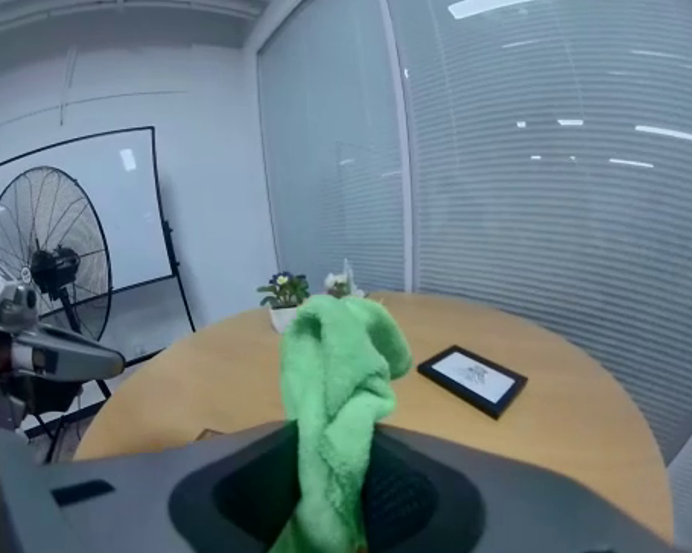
Operator: What's the depth of the point at (198, 309) in this frame (cm)? Answer in a sentence.
Robot: Its depth is about 137.0 centimetres.
Operator: Assess if the point at (193, 394) is at a larger distance from the camera than the point at (405, 227). Write 1 for yes and 0 for no.
Robot: 0
Operator: In this picture, how far from the camera is the point at (463, 334) (cm)? Tell me briefly.
Robot: 48.0 centimetres.
